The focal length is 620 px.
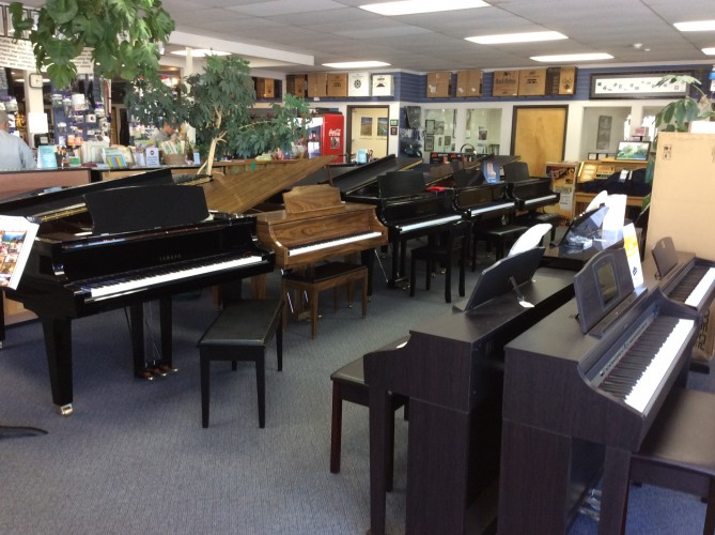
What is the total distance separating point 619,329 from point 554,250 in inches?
48.5

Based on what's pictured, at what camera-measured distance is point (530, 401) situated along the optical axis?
5.92 ft

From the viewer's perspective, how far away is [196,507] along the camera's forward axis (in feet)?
8.11

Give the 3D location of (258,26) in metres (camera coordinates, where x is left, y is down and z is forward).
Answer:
(1.18, -2.87, 7.37)

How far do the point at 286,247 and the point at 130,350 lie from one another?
127cm

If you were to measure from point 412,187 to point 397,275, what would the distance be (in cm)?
91

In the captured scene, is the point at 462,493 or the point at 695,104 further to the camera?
the point at 695,104

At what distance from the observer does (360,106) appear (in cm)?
1277

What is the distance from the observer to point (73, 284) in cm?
300

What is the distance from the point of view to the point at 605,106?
1070cm

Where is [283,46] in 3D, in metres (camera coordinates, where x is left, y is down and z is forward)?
(1.09, -3.26, 9.15)

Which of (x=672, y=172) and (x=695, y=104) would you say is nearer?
(x=672, y=172)

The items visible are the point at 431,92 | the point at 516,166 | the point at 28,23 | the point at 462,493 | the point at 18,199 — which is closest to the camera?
the point at 462,493

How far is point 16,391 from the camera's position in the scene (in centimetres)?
355

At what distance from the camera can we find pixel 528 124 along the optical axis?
1132 cm

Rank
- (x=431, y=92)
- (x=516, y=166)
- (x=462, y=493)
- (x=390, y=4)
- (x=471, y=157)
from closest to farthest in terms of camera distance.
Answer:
(x=462, y=493)
(x=390, y=4)
(x=516, y=166)
(x=471, y=157)
(x=431, y=92)

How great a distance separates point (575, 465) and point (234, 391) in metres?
2.09

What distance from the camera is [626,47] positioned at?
332 inches

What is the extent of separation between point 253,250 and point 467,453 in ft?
7.62

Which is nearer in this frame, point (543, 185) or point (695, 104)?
point (695, 104)

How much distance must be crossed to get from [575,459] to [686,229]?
240 cm

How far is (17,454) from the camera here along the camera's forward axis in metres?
2.88

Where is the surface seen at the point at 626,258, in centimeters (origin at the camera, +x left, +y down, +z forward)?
(-104, -4, 239)
